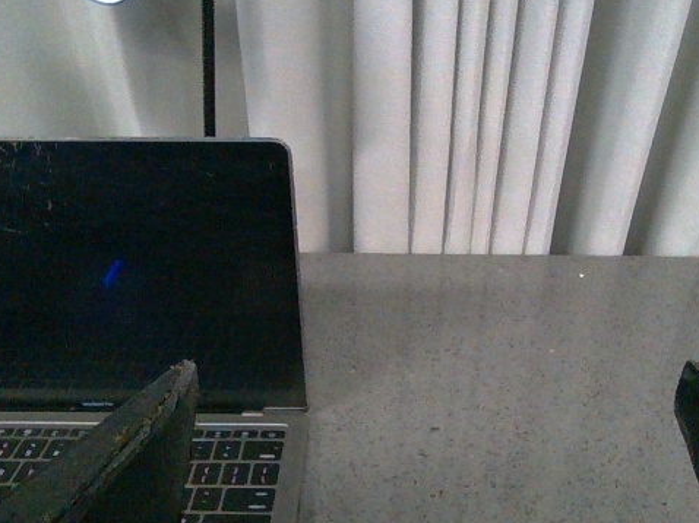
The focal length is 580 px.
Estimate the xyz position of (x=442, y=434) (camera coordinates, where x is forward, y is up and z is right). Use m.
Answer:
(0.422, -0.126, 0.068)

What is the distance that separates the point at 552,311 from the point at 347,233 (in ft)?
0.794

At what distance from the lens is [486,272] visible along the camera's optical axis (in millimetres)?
607

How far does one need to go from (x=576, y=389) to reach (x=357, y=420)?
17.7cm

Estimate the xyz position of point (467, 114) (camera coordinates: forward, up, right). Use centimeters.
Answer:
(54.0, 13.8, 11.1)

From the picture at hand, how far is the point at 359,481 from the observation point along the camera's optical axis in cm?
39.0

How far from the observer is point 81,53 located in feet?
1.907

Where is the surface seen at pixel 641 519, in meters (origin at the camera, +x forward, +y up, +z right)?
(0.358, -0.163, 0.184)

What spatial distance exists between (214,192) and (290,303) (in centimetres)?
8.9

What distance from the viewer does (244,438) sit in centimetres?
41.8

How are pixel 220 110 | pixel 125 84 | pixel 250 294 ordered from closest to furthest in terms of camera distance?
pixel 250 294, pixel 125 84, pixel 220 110

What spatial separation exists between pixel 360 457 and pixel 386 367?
9.6cm

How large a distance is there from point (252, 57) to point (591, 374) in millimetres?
406

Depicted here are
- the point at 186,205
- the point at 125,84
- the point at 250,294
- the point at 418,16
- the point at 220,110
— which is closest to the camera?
the point at 186,205

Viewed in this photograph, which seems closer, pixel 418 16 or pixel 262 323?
pixel 262 323

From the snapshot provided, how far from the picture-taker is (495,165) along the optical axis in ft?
1.883

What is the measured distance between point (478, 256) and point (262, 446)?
1.079 feet

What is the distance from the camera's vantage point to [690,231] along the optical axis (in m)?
0.611

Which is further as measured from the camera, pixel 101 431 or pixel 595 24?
pixel 595 24

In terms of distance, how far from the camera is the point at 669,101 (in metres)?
0.567

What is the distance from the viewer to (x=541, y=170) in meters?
0.576

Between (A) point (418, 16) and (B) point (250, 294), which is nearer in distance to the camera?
(B) point (250, 294)

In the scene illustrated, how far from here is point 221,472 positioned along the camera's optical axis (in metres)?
0.393
